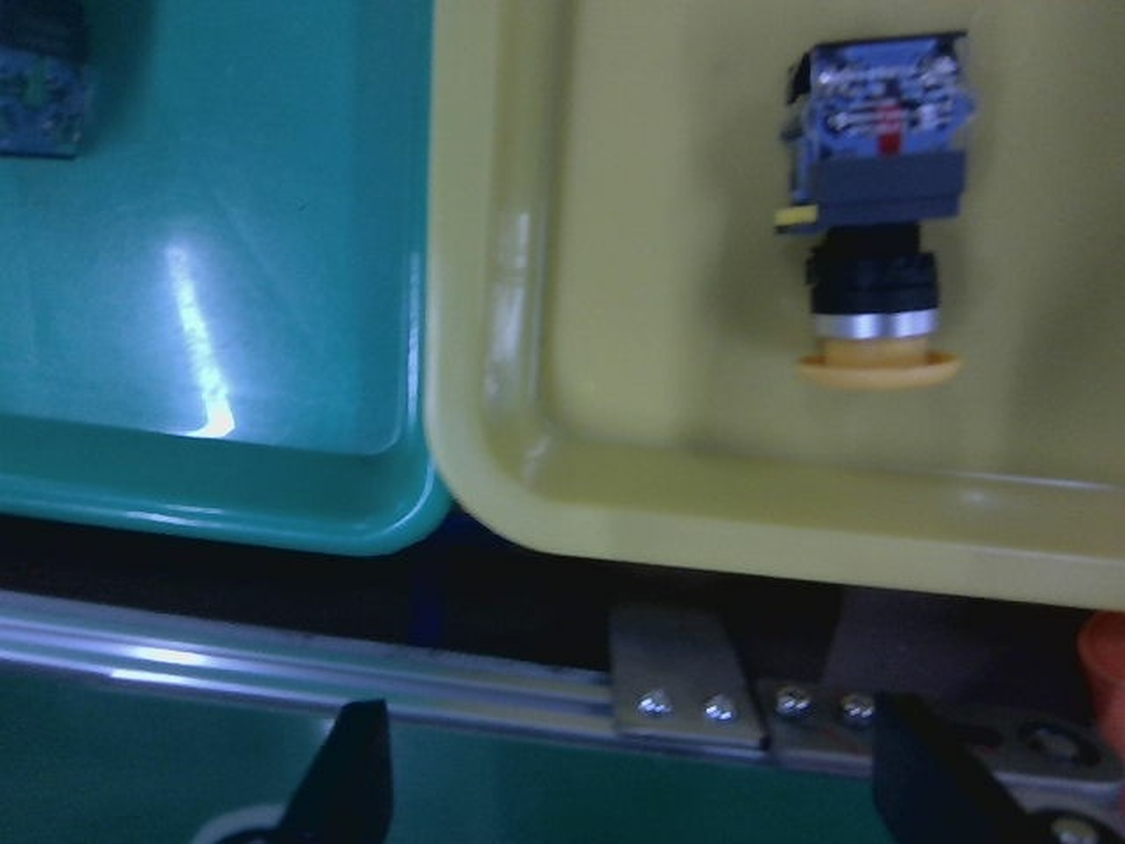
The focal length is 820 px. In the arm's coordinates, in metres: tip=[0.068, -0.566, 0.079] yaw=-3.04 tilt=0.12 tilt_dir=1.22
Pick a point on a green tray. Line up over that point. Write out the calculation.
Green tray: at (217, 271)
Where the gripper would land: (620, 557)
Gap right in the picture ≈ -0.108 m
Gap up in the picture ≈ 0.086 m
Picture right, in the arm's axes = (cos(yaw), sin(yaw)) = (cos(-3.04), sin(-3.04)) = (-0.995, -0.101)
Picture up, in the arm's axes = (-sin(yaw), cos(yaw)) = (0.101, -0.995)
Move = gap right · picture right + gap up · picture up = -0.108 · (-0.995, -0.101) + 0.086 · (0.101, -0.995) = (0.116, -0.075) m
New position = tip + move = (0.068, -0.566) + (0.116, -0.075) = (0.184, -0.641) m
Length of the move = √(0.116² + (-0.075)²) = 0.138 m
Lined up before moving (within 0.02 m)? 0.138 ≥ 0.02, so no
